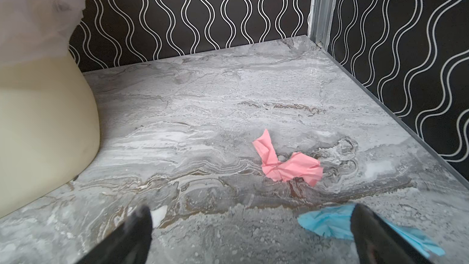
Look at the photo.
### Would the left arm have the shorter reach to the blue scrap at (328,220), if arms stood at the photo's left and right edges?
No

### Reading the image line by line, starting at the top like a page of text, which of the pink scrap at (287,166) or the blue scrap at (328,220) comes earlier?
The pink scrap

